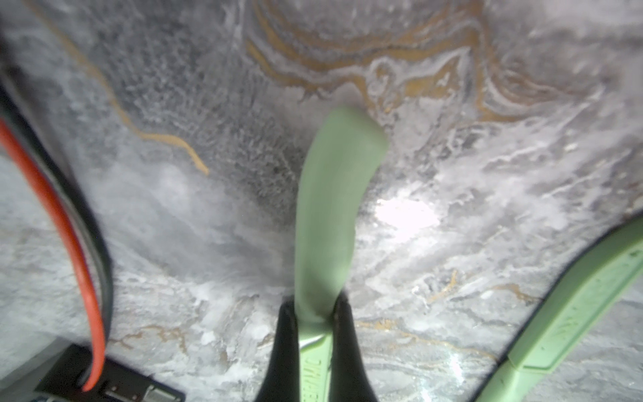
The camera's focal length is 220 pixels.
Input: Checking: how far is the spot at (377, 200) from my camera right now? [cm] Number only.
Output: 6.1
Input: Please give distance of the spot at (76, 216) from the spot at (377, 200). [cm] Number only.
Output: 8.4
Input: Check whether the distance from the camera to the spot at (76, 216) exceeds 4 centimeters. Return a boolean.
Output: True
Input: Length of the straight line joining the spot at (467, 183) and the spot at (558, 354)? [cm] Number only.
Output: 10.4
